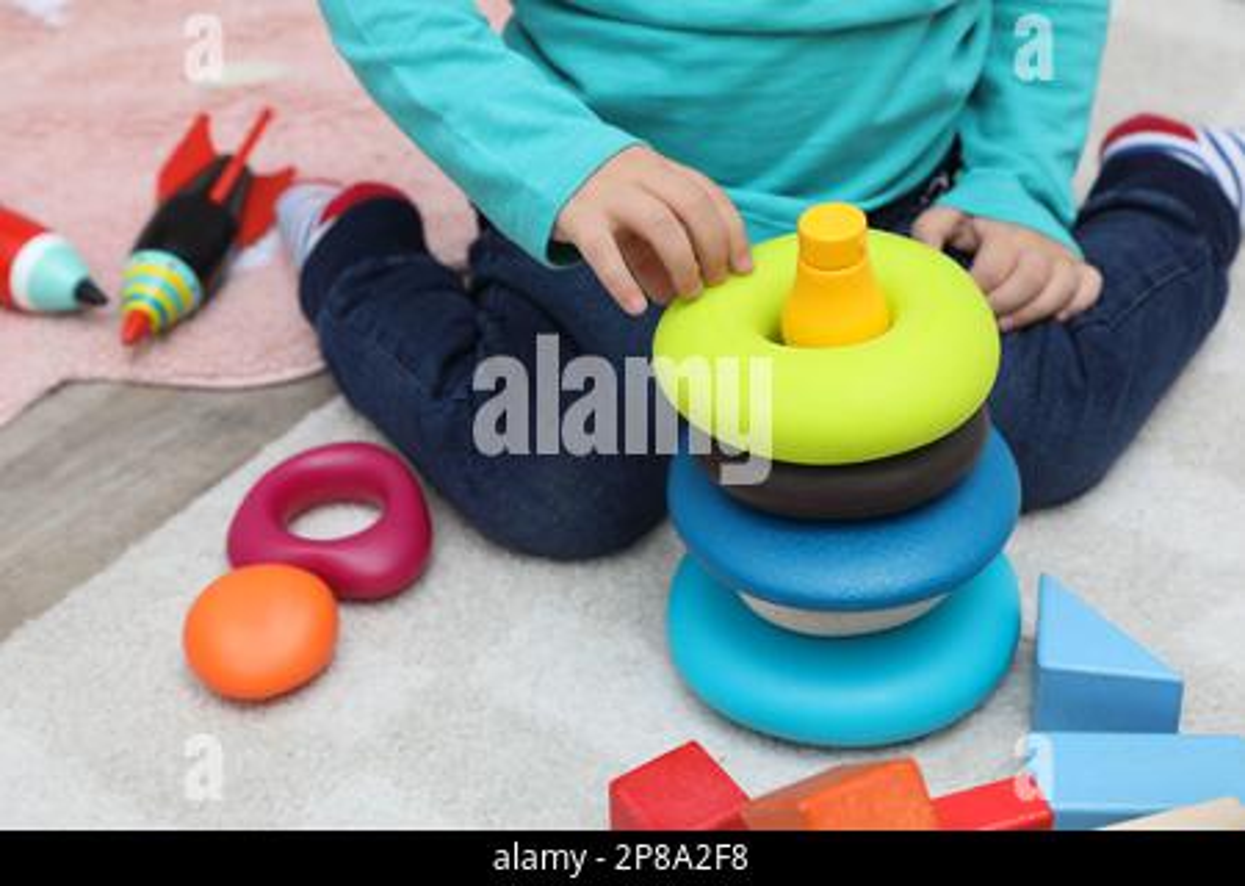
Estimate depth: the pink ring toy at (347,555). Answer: About 4.4 ft from the camera.
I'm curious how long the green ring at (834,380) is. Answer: Estimated 0.5 ft.
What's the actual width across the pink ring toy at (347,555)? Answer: About 0.3 ft across.
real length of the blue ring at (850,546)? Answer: My estimate is 0.5 ft.
